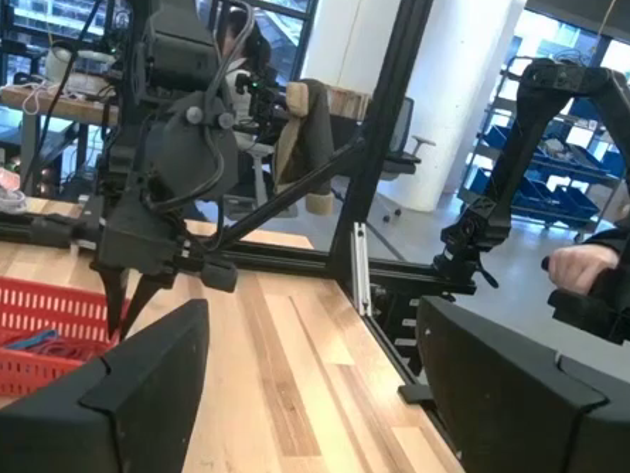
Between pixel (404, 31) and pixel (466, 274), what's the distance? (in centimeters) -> 44.3
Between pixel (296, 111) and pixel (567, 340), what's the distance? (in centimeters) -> 214.8
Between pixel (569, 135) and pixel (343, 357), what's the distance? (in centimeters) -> 534.9
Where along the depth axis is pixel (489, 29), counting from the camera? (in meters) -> 4.234
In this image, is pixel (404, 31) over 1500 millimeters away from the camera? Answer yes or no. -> No.
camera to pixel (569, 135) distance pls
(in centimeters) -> 505.7
